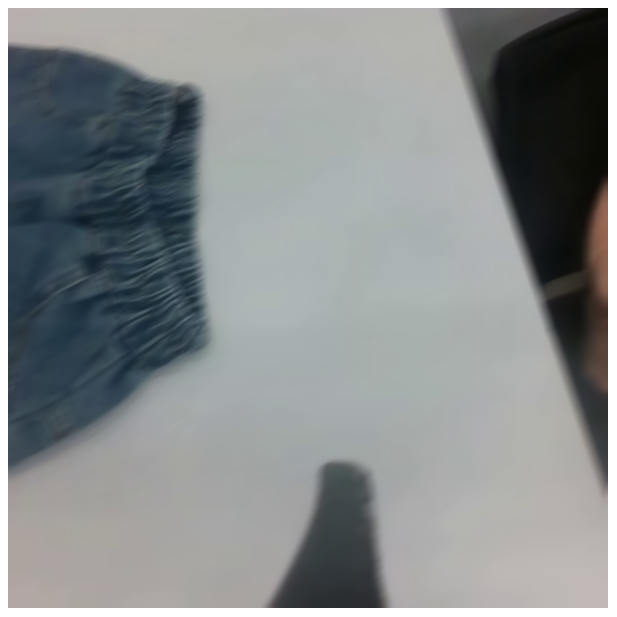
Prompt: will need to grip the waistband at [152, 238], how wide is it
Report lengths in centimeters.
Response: 7.3

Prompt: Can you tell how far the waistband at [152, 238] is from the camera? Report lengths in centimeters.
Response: 53.0

